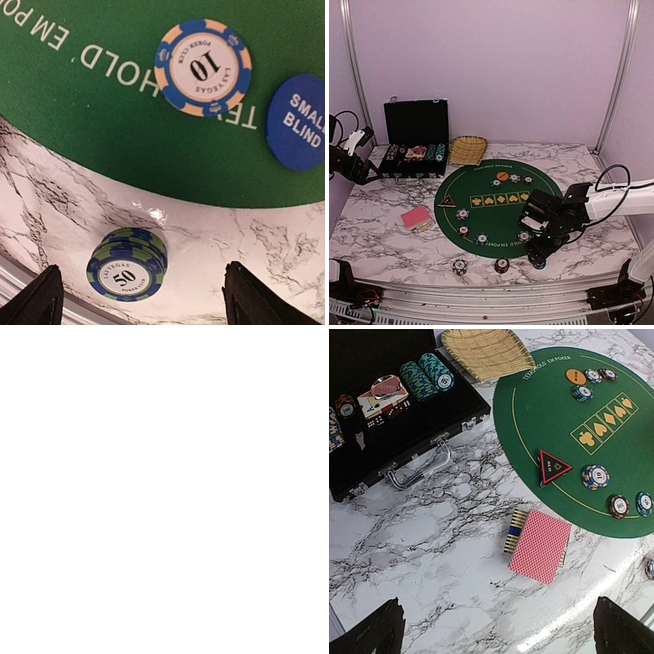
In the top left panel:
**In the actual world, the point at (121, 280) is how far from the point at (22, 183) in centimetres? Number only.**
7.4

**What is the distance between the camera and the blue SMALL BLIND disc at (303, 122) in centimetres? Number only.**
10.1

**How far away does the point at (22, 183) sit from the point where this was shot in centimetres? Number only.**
11.1

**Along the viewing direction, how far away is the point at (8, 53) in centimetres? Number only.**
8.7

